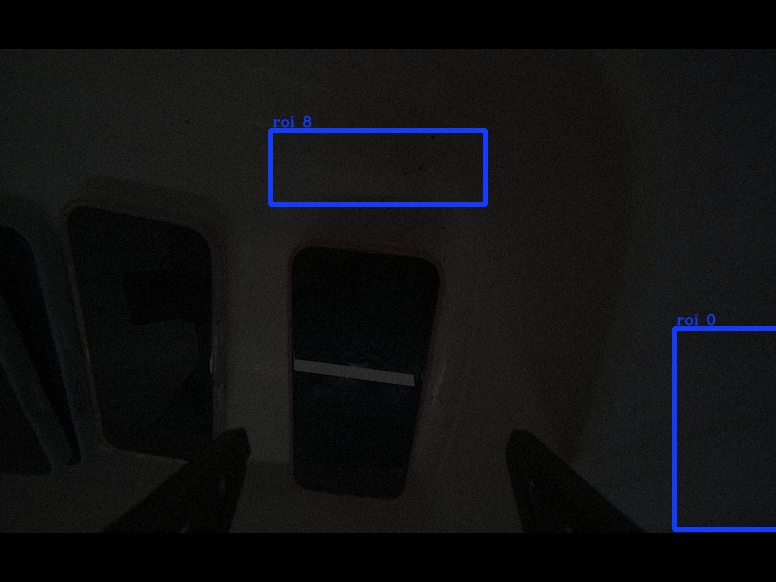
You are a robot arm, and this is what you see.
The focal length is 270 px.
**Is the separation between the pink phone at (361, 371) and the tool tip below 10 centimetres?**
yes

